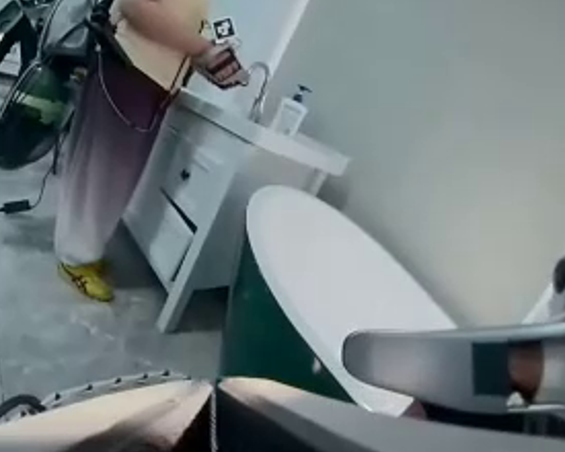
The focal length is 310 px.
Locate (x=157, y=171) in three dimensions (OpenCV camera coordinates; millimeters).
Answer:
(-468, -210, 1095)

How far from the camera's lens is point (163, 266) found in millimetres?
1039

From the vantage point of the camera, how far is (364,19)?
132.6cm

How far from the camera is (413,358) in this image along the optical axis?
0.125 m

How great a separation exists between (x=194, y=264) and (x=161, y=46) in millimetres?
650

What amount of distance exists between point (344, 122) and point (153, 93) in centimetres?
87.7

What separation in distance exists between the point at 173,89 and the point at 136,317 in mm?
814

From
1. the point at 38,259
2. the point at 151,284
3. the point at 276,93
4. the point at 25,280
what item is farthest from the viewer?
the point at 276,93

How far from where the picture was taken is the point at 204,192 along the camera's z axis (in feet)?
3.019

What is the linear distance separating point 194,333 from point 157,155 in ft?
2.334

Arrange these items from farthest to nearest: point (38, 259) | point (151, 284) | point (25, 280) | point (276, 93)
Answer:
point (276, 93)
point (151, 284)
point (38, 259)
point (25, 280)

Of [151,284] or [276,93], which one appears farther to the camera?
[276,93]

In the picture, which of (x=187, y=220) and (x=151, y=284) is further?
(x=151, y=284)

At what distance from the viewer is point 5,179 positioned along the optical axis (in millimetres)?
1267

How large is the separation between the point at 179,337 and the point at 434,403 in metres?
1.099

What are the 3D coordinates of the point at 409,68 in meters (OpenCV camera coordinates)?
(0.543, -0.639, 1.204)

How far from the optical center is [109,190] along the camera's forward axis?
0.847m

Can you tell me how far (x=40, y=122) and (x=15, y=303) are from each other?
23.80 inches

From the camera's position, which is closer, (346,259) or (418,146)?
(346,259)

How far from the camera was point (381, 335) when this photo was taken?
0.138 metres

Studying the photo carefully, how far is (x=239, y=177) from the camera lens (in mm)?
874

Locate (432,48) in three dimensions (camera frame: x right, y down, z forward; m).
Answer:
(0.629, -0.705, 1.143)

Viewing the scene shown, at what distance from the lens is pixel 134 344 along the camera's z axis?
3.047ft
